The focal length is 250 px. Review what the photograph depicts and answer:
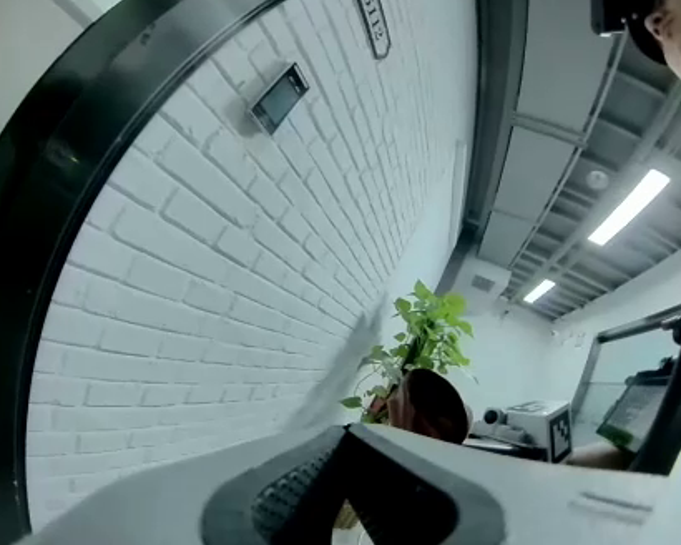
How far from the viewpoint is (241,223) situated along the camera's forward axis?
1.723ft

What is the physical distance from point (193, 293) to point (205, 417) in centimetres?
38.8

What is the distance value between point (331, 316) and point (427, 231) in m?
1.302

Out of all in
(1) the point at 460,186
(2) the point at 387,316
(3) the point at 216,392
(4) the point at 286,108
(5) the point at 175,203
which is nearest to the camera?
(5) the point at 175,203

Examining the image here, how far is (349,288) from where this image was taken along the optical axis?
3.609ft

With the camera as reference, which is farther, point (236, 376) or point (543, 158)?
point (543, 158)

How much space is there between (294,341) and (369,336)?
866 mm

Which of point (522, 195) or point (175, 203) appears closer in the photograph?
point (175, 203)

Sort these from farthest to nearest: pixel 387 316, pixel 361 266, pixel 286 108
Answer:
pixel 387 316, pixel 361 266, pixel 286 108

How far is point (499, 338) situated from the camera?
4.037 m

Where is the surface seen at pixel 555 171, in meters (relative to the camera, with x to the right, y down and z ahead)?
(2.033, -1.040, 1.921)

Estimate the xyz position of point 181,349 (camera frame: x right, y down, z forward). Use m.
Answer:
(-0.348, 0.159, 0.478)

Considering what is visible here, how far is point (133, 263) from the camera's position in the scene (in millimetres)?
354

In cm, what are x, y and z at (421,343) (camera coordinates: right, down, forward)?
(50.1, 43.1, 146.0)

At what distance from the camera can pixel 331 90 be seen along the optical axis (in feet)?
1.933

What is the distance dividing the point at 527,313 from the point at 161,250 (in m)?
5.602

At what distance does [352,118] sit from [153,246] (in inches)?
24.82

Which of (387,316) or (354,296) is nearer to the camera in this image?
(354,296)

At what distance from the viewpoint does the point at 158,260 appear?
1.284 ft

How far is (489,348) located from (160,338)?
4.835 m

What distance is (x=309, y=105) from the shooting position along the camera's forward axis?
55.6 centimetres

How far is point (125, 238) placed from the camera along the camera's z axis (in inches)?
13.08

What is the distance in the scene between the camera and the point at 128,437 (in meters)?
0.384
